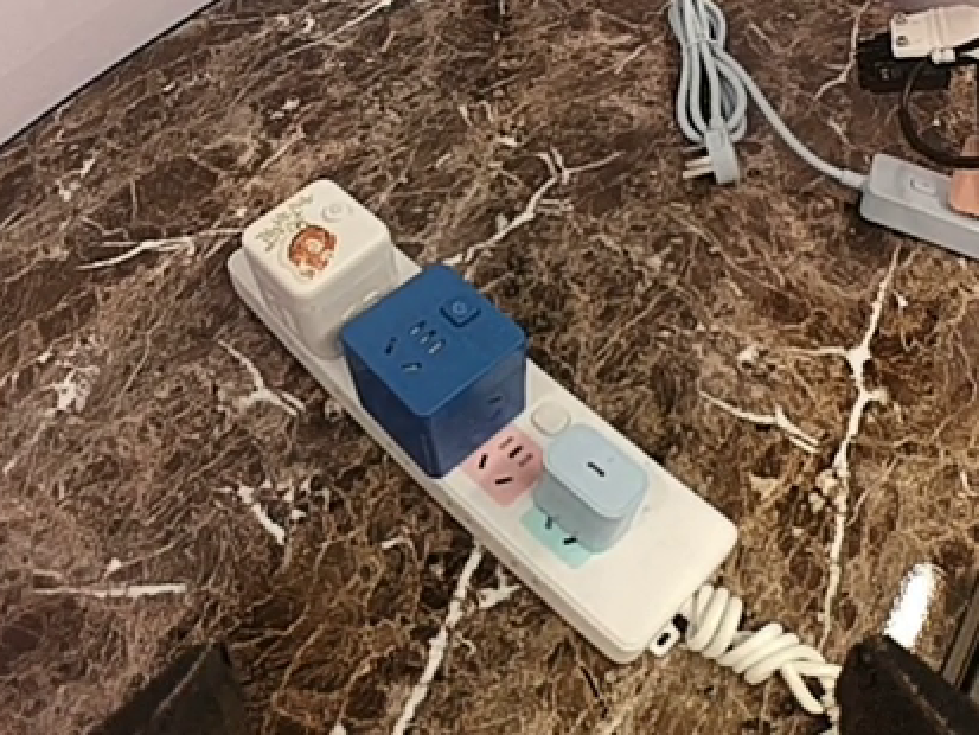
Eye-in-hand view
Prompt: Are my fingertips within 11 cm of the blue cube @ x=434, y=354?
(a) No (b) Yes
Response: a

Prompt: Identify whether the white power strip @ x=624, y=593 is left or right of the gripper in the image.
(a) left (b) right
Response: b

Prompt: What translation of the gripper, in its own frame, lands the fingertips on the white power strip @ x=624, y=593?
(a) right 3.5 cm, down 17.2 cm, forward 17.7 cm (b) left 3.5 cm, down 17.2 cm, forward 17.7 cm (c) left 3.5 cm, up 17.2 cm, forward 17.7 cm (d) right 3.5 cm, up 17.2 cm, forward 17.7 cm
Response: a

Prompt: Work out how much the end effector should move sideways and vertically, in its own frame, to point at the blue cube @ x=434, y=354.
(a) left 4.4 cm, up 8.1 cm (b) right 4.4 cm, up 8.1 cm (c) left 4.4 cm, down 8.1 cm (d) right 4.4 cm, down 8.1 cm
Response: c

